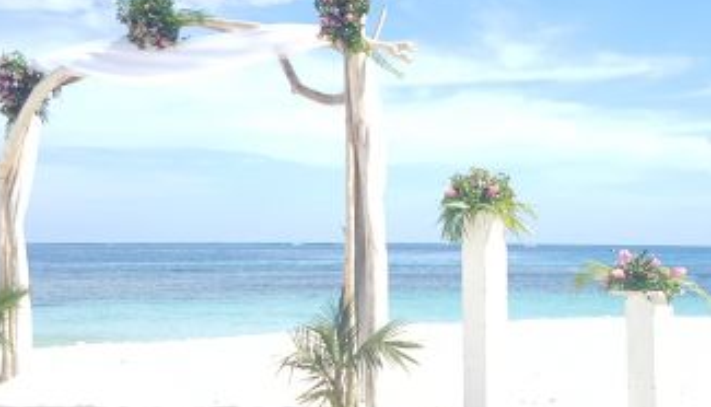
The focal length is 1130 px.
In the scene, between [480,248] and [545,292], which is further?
[545,292]

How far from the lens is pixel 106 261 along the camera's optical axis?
239 feet

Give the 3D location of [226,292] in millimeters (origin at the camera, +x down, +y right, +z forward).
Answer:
(2768, -4047, 36428)

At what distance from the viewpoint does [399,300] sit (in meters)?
32.6

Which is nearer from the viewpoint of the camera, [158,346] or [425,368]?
[425,368]

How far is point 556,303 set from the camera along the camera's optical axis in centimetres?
3125

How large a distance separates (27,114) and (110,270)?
149ft

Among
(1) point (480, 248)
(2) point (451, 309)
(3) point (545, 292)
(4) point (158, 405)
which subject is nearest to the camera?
(1) point (480, 248)

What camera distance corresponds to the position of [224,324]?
23.0 meters

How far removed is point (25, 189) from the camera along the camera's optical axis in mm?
11250

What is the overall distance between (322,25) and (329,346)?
251 centimetres

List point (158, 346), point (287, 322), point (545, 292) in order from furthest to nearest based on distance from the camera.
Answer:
point (545, 292) → point (287, 322) → point (158, 346)

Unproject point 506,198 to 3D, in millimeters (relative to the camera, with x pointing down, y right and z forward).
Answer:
(-38, 1057, 7873)

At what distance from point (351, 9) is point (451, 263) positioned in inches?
2597

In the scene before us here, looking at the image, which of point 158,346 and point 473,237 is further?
point 158,346

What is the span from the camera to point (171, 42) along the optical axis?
9906 millimetres

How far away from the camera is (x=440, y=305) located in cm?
2999

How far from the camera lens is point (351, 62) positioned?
8.97 meters

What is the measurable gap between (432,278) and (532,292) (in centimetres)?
1076

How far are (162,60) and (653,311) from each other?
16.0 feet

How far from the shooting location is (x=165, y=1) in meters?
9.82

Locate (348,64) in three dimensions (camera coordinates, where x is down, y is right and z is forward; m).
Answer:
(-1.11, -0.05, 8.99)

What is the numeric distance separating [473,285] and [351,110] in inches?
73.1
